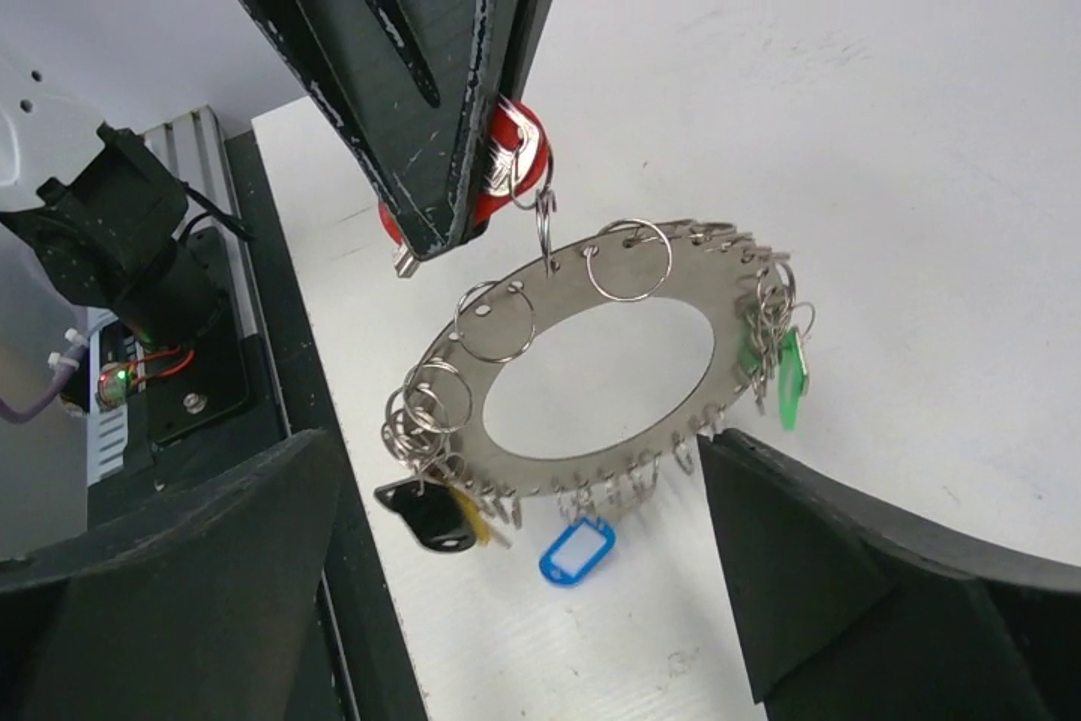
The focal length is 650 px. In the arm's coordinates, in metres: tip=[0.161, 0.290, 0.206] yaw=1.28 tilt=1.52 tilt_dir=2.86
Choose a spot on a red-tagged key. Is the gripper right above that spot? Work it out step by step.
Red-tagged key: pixel (517, 134)
Where the gripper would land: (607, 647)
Offset right in the picture ≈ 0.009 m (as if seen from straight overhead; perspective puts the point's pixel left of the landing spot)
Offset up in the picture ≈ 0.054 m
Picture right, in the arm's axes = (cos(yaw), sin(yaw)) = (cos(1.28), sin(1.28)) = (0.287, 0.958)
Picture up, in the arm's axes = (-sin(yaw), cos(yaw)) = (-0.958, 0.287)
Move = offset right * picture right + offset up * picture up = 0.009 * (0.287, 0.958) + 0.054 * (-0.958, 0.287) = (-0.049, 0.024) m
Target = tip + move = (0.161, 0.290) + (-0.049, 0.024) = (0.112, 0.314) m
Distance to move = sqrt((-0.049)^2 + 0.024^2) = 0.055 m
Lined up (within 0.02 m)? 0.055 >= 0.02, so no
